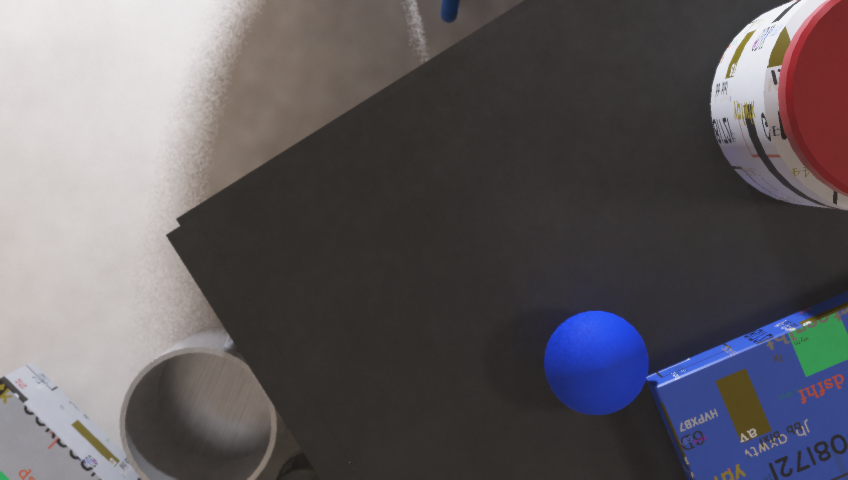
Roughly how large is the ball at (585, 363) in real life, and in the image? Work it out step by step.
Actual span ≈ 4.2 cm
Opposite edges: (544, 363), (648, 363)
Span in the image = 648 − 544 = 104 px
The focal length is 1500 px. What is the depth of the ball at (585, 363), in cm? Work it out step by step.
Depth = focal length × actual span / span in the image = 1500 × 4.2 / 104 = 60.6 cm
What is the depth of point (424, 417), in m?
0.641
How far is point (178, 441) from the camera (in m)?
0.926
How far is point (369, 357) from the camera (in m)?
0.639
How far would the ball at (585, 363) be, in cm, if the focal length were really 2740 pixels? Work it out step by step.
Depth = focal length × actual span / span in the image = 2740 × 4.2 / 104 = 110.7 cm
